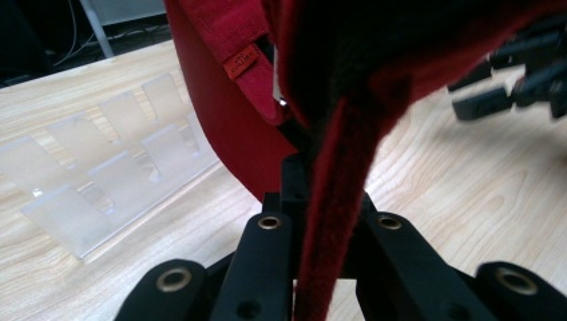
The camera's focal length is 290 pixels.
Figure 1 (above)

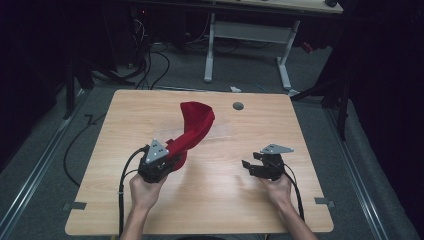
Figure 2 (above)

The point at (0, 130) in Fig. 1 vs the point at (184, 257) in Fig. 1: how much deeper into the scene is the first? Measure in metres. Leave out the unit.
0.085

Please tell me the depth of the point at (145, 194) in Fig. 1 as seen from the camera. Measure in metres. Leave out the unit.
0.228

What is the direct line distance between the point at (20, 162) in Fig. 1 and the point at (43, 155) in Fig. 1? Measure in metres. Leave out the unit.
0.013

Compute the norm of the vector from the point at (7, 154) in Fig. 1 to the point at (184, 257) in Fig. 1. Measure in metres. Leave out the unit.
0.140

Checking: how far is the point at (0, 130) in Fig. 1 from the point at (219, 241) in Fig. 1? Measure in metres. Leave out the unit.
0.277

